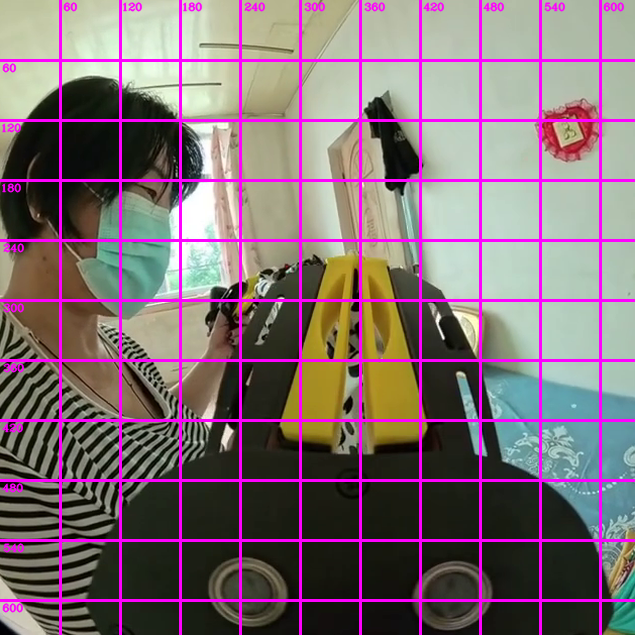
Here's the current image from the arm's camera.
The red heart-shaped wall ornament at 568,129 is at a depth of 0.63 m.
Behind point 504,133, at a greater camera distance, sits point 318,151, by 1.75 m.
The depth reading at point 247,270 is 3.42 m.
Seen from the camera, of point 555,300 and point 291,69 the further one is point 291,69.
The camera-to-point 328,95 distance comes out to 2.17 m.
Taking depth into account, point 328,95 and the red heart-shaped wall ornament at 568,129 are 2.29 m apart.
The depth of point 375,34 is 1.34 m.
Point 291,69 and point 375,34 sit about 1.31 m from each other.
